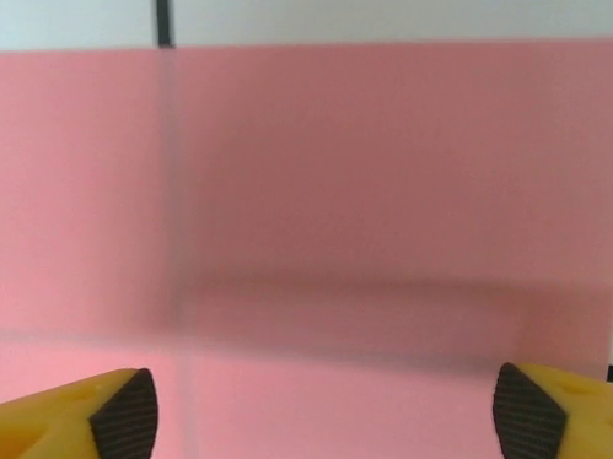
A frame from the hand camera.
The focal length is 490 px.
Question: distance camera point (372, 71)
I need it in mm. Answer in JSON.
Answer: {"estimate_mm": 96}

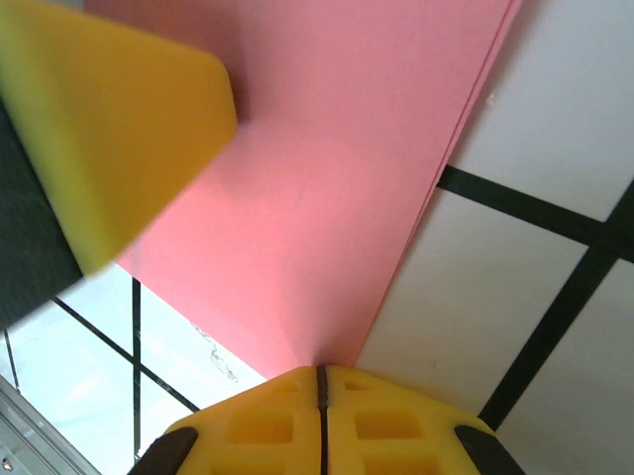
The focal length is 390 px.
Question: distance camera point (406, 114)
I need it in mm. Answer in JSON.
Answer: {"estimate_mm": 63}

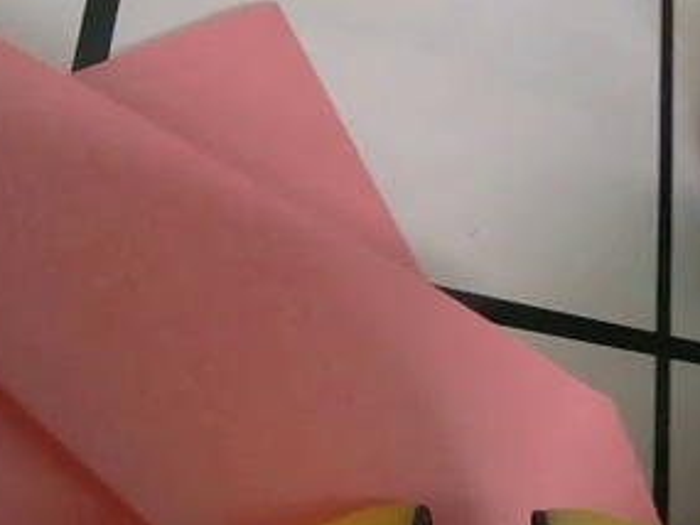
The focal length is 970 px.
Question: distance camera point (531, 479)
I need it in mm. Answer in JSON.
Answer: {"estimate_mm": 138}

